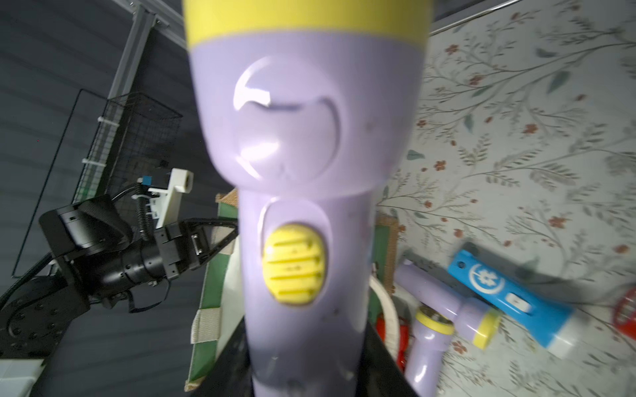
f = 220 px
Give the depth of the point at (505,82) relative to the camera. (Unit: millimeters) ~314 mm
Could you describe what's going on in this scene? A lilac flashlight with a yellow button is held up close to the camera by dark gripper fingers. Behind it is a surface with a leafy floral pattern, where more lilac and yellow items and a blue tube-like object lie near a green-edged container. On the left, a black robot arm and a wire basket stand out against a dark grey background.
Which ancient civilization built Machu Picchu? Machu Picchu was built by the Inca in the 15th century.
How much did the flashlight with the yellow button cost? Can't tell from the photo.
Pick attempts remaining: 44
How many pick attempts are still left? There are 44 pick attempts left.
Answer this for the image: the point at (474,125) closer to the camera than the point at pixel (509,292)? (Y/N) N
What depth does the camera see the point at (506,152) at (millimeters)? ~297 mm
What's the depth of the point at (563,99) in this frame (millimeters)? ~270 mm
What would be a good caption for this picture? A gripper lifts a lilac flashlight above a floral-patterned surface.
